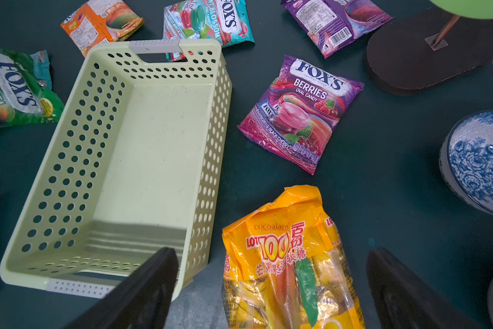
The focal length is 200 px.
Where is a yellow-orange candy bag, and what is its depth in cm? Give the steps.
Pixel: (288, 282)
Endpoints: (226, 258), (345, 257)
Span in the image = √((345 − 226)² + (258 − 257)²) = 119 px
Actual span ≈ 13.2 cm
Depth = focal length × actual span ÷ span in the image = 200 × 13.2 ÷ 119 = 22.2 cm
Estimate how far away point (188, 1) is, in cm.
40.2
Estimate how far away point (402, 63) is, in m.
0.321
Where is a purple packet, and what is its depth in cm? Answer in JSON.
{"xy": [332, 10], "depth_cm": 36.4}
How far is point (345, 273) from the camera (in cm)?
21.3
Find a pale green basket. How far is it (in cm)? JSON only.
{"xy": [122, 198], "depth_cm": 30.9}
